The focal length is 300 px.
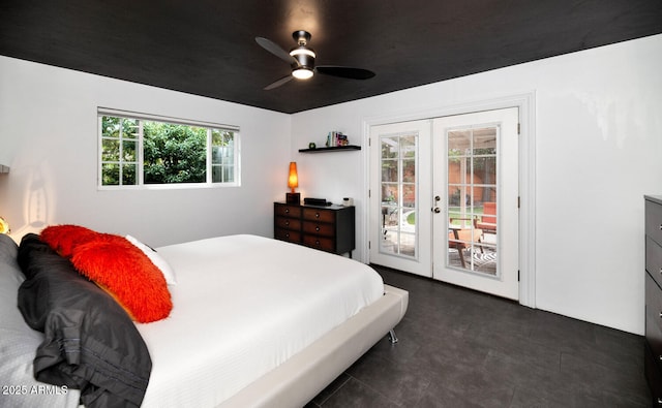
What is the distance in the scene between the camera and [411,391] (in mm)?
1745

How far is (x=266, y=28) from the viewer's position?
2.12m

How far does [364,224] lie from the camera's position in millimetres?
4207

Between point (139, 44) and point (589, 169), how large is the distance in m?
3.81

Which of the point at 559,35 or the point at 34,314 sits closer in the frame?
the point at 34,314

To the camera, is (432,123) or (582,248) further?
(432,123)

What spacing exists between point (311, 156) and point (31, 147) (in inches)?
125

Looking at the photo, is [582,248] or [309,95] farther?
[309,95]

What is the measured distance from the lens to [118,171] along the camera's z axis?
3820 mm

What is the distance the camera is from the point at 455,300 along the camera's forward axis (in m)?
3.04

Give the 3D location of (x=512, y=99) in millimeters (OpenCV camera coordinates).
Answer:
(1734, -998, 2895)

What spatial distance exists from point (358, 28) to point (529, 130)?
186cm

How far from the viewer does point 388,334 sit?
232cm

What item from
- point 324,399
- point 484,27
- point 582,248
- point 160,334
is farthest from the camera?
point 582,248

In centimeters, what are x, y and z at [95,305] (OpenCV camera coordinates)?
(-80, 34, 103)

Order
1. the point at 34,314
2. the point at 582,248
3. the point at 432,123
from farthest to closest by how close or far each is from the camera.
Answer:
the point at 432,123
the point at 582,248
the point at 34,314

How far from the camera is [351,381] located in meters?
1.84

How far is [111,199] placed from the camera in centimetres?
326

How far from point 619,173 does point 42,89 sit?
503 centimetres

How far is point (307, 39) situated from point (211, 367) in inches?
84.1

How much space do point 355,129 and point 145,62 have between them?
8.23ft

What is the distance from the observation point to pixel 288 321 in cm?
145

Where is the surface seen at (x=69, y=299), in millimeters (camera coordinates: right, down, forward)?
(-871, 317, 1011)
